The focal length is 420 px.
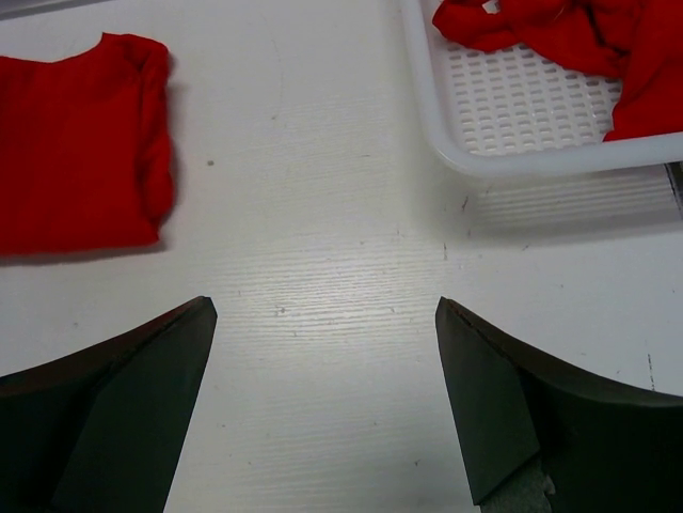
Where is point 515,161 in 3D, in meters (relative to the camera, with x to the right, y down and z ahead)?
(0.104, -0.060, 0.248)

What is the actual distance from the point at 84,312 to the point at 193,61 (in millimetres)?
267

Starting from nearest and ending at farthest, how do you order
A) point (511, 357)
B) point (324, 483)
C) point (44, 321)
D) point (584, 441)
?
point (584, 441), point (511, 357), point (324, 483), point (44, 321)

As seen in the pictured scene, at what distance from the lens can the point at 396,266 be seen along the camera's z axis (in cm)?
34.6

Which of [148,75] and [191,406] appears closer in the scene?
[191,406]

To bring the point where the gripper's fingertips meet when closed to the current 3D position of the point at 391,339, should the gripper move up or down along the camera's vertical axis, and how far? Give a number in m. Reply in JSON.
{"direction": "down", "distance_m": 0.044}

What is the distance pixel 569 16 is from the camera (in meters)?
0.360

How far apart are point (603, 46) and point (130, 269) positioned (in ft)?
1.493

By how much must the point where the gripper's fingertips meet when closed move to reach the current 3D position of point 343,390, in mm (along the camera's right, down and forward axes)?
(7, 83, 178)

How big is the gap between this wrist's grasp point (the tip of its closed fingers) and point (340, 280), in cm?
20.0

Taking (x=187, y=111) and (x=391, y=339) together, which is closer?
(x=391, y=339)

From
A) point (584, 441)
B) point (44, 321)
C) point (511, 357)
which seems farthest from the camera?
point (44, 321)

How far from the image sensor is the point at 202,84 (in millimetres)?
415

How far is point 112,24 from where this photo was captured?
44.9 centimetres

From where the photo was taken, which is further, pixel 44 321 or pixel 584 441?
pixel 44 321

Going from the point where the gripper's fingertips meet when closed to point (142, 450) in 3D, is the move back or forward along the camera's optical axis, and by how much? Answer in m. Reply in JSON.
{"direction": "back", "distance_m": 0.052}

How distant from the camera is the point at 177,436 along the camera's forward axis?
0.388ft

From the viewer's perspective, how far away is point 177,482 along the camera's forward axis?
0.325m

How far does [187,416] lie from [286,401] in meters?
0.214

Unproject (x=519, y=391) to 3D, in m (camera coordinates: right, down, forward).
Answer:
(0.035, 0.026, 0.083)

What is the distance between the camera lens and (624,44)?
33.5 centimetres

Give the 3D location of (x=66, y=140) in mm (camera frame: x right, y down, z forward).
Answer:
(-265, -118, 398)

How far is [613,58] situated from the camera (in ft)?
1.141

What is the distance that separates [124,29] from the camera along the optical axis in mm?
445

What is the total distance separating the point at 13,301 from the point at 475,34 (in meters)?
0.485

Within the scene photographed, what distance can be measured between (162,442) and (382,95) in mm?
354

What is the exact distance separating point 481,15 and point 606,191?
186 mm
